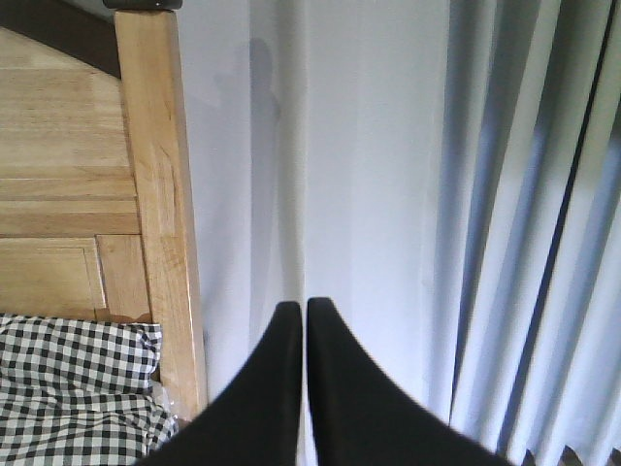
Distance from camera: which is greater, the spot at [495, 184] or the spot at [45, 365]?
a. the spot at [495, 184]
b. the spot at [45, 365]
Answer:
a
How much distance lies between the spot at [212, 361] and the spot at [495, 184], point to point?
a. 23.3 inches
b. 12.9 inches
Answer:
a
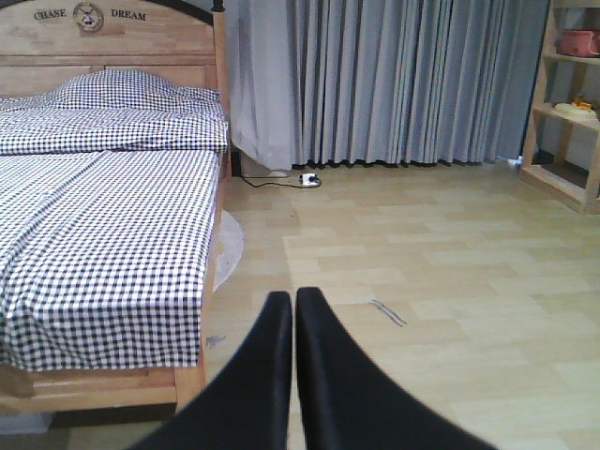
Distance from camera: which is greater, the spot at [545, 397] or the spot at [355, 85]?
a. the spot at [545, 397]
b. the spot at [355, 85]
Answer:
b
How much distance lies between the spot at [521, 180] and the spot at [108, 378], point to point?
a. 342.2 inches
b. 196.5 inches
c. 112.8 inches
d. 596.1 inches
Answer:
c
